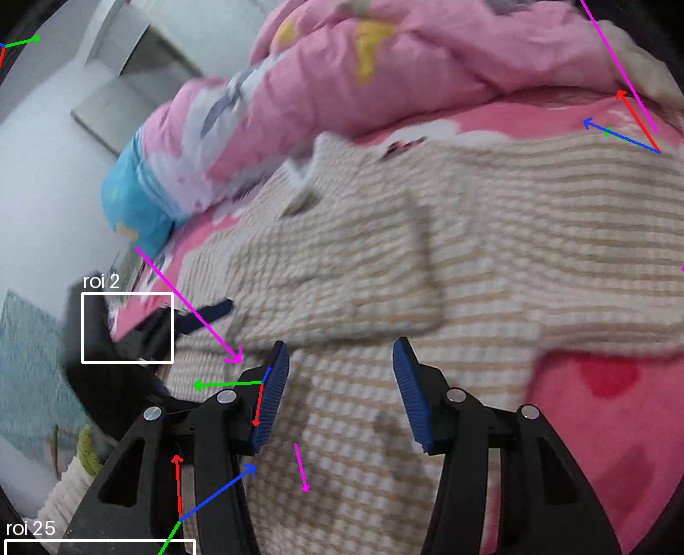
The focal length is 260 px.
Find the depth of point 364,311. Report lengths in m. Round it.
0.15
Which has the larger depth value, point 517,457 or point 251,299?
point 251,299
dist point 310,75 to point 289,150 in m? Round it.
0.13
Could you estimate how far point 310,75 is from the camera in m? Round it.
0.29
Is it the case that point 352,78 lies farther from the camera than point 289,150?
no
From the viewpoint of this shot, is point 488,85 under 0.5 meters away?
yes
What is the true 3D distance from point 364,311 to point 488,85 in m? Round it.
0.35
